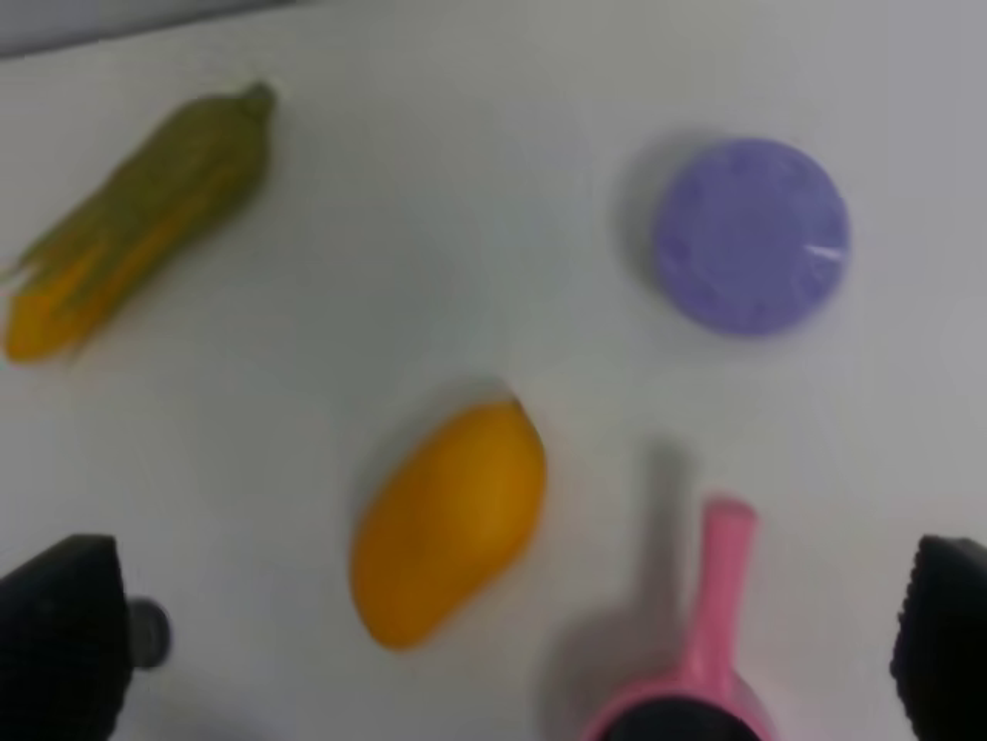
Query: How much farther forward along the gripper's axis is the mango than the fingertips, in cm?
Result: I'd say 24.2 cm.
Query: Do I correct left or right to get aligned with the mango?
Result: Hmm, left.
